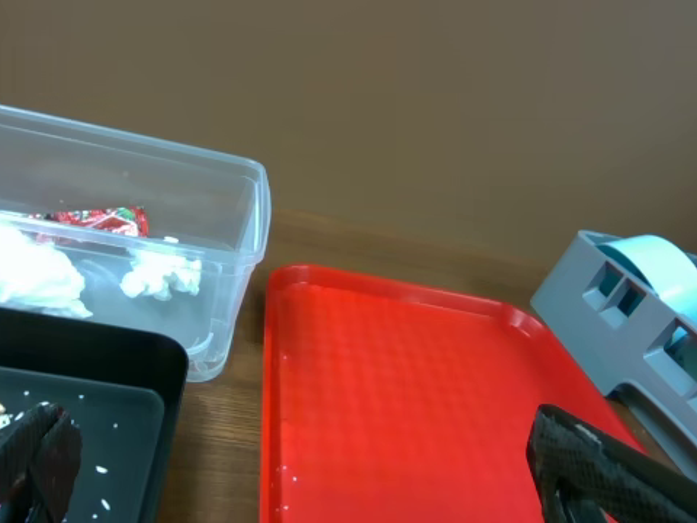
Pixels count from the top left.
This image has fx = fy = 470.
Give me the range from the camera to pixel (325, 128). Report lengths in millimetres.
Around 580 mm

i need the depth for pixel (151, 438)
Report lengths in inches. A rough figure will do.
Around 11 in

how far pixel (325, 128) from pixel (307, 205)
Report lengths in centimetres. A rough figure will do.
Around 10 cm

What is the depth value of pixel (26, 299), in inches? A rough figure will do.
Around 12 in

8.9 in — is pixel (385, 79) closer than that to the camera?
Nope

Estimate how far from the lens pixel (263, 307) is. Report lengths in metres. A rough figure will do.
Around 0.42 m

